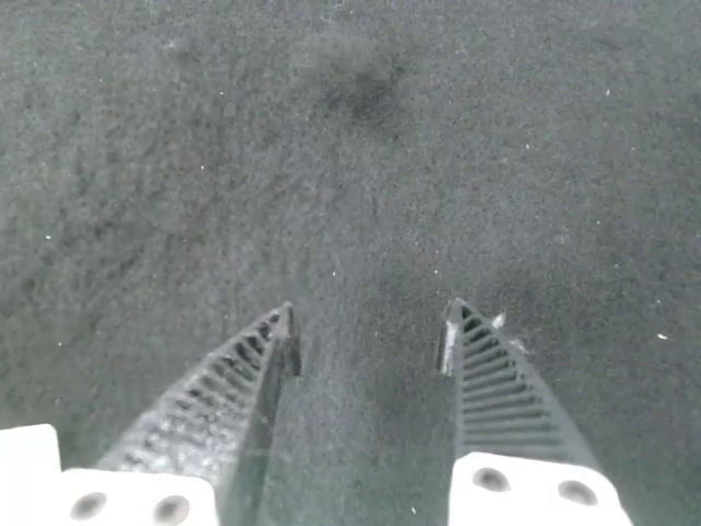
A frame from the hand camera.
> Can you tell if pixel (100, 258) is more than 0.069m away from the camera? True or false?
True
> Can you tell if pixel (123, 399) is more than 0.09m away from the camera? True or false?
True
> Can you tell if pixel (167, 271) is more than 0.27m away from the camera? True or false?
False
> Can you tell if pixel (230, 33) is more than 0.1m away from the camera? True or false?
True
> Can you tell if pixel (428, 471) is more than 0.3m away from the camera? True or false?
False
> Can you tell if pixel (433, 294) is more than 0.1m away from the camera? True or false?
True
